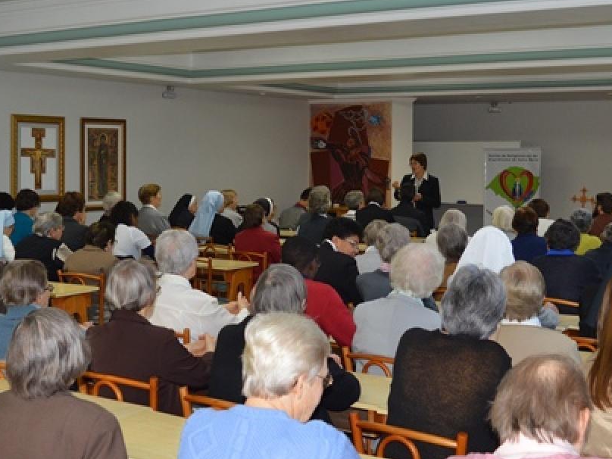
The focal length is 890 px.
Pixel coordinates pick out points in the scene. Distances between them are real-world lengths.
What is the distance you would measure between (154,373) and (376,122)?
11.7m

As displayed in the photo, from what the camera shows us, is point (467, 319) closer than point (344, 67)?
Yes

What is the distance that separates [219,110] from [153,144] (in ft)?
5.22

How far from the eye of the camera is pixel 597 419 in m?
2.56

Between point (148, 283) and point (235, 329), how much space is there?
1.77ft

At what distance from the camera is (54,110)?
10.6 metres

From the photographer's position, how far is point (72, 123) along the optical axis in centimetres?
1080

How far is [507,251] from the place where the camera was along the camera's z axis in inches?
223

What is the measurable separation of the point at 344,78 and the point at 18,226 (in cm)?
553

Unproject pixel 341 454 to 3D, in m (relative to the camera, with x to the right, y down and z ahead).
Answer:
(0.08, 0.48, 1.90)

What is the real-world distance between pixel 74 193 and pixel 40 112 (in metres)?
2.79

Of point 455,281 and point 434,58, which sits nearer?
point 455,281

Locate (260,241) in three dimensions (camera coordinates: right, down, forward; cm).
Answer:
(-39, 10, 773)

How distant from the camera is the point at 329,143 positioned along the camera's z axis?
15533mm

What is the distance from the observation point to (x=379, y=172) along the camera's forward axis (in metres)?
14.7

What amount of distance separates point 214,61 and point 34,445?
9232 mm

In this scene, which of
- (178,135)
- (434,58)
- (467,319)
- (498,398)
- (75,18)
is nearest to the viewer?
(498,398)

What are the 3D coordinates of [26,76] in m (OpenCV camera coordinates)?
(-3.22, -1.76, 10.12)

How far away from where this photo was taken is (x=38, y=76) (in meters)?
10.3

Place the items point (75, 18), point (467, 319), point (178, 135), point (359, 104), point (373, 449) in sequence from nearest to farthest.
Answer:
point (467, 319)
point (373, 449)
point (75, 18)
point (178, 135)
point (359, 104)

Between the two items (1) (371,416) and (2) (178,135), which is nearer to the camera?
(1) (371,416)

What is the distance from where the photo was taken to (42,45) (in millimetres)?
7727

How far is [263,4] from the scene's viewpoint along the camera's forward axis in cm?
621
